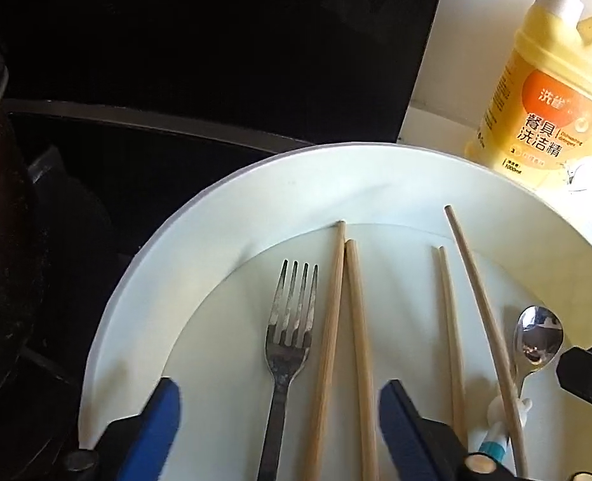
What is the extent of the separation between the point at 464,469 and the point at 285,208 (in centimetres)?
16.7

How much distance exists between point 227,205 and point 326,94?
0.157 meters

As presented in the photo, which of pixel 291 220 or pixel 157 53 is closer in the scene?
pixel 291 220

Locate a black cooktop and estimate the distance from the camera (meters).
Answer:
(185, 20), 0.271 meters

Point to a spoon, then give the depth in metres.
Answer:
(538, 338), 0.197 metres

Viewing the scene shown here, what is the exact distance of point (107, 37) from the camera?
0.294 meters

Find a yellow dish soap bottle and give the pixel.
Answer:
(579, 96)

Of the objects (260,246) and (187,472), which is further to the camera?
(260,246)

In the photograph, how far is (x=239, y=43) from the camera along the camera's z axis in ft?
0.908

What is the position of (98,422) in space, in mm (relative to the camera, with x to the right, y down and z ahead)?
(-64, 57, 103)

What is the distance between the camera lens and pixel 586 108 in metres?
0.215

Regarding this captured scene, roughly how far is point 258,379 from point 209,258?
6.3 cm

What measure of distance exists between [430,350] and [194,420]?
0.126 meters

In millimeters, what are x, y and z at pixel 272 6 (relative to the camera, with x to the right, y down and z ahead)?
(-15, -172, 249)

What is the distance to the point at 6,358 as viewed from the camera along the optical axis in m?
0.114

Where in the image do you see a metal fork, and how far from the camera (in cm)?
(280, 395), 16.8 cm

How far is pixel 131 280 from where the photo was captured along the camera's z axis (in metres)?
0.135

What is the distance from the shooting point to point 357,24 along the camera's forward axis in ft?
0.800

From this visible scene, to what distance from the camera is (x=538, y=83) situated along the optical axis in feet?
0.723

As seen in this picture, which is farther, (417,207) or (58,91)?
(58,91)

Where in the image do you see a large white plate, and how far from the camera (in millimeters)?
(178,242), 162 millimeters

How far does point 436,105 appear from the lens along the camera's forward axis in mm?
349
